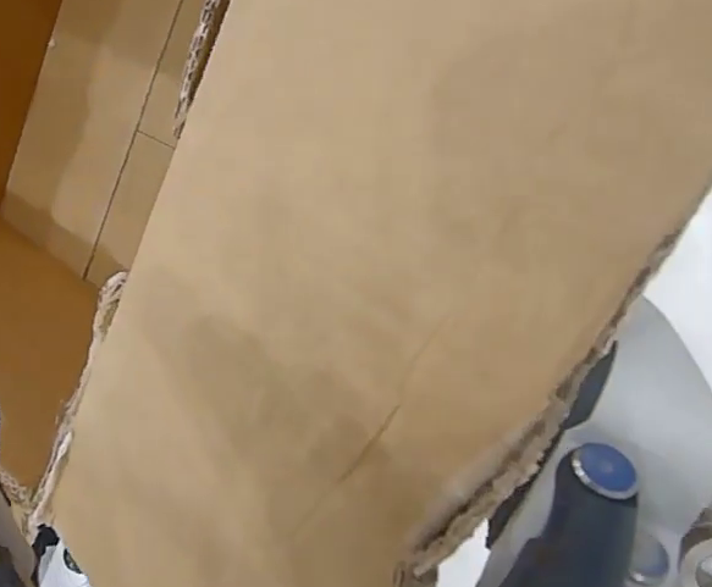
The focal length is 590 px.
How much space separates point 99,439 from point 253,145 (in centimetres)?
10.0

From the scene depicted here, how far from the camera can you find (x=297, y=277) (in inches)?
5.33

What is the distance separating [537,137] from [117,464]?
5.52 inches

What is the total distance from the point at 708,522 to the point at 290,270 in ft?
0.671

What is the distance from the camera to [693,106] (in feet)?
0.314

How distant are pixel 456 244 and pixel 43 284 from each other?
325mm

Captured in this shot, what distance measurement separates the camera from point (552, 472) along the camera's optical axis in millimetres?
85

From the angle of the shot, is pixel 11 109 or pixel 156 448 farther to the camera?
pixel 11 109

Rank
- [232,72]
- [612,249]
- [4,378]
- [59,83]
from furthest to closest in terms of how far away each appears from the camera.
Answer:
[59,83] > [4,378] > [232,72] > [612,249]

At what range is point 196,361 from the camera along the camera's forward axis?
0.151 m

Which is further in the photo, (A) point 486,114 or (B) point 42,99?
(B) point 42,99

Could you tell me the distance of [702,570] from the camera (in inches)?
9.43

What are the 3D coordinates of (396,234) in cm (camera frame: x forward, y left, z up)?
(12.3, -0.8, 1.1)

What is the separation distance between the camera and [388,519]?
12.4 cm

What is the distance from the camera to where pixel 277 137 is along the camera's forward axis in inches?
5.44

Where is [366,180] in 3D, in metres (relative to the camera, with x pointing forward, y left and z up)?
(0.126, -0.002, 0.023)

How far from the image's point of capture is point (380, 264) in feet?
0.409

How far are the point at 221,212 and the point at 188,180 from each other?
0.016 meters

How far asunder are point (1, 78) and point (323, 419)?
39.2 cm

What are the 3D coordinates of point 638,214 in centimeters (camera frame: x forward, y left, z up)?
(10.0, -4.6, 1.3)

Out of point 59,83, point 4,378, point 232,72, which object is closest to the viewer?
point 232,72

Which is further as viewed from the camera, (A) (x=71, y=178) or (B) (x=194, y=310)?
(A) (x=71, y=178)

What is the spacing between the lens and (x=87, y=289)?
380 millimetres
